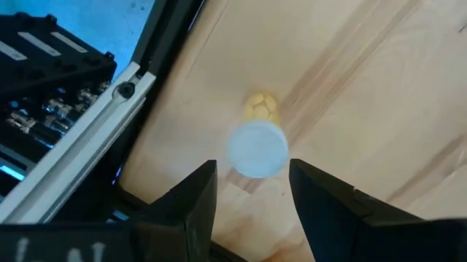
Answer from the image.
Give me the width of the white cap at pixel 257,146, please. In centimetres, please.
2.4 cm
